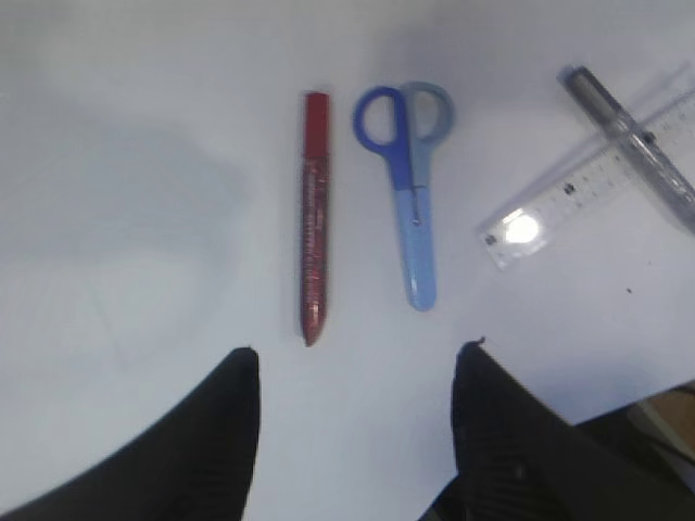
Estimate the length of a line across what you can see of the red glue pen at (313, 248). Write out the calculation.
Real size ~ 12.9 cm
Opposite edges: (312, 344), (317, 92)
Size in the image = sqrt((317 - 312)**2 + (344 - 92)**2) = 252 px
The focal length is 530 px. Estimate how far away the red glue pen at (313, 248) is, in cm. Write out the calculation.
Distance from the camera = focal length * real size / size in the image = 530 * 12.9 / 252 = 27.1 cm
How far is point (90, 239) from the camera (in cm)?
26.9
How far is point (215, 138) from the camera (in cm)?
27.4
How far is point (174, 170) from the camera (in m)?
0.27
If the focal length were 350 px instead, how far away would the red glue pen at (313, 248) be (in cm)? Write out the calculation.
Distance from the camera = focal length * real size / size in the image = 350 * 12.9 / 252 = 17.9 cm
